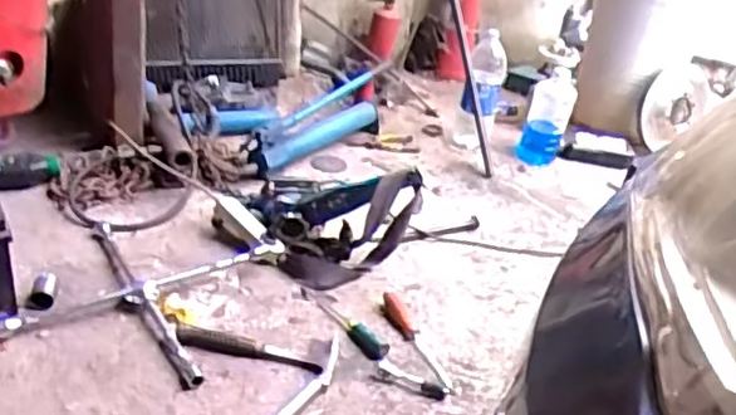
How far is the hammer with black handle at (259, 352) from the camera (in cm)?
136.7
